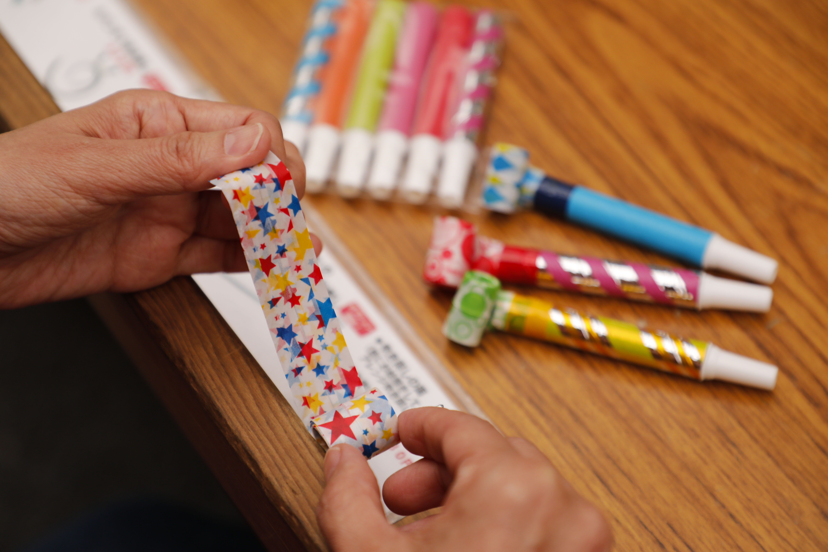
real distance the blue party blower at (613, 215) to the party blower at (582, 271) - 3.3 cm.
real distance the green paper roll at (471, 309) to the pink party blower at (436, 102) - 11.3 cm.
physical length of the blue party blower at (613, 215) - 13.3 cm.
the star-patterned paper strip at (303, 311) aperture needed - 2.3 cm.
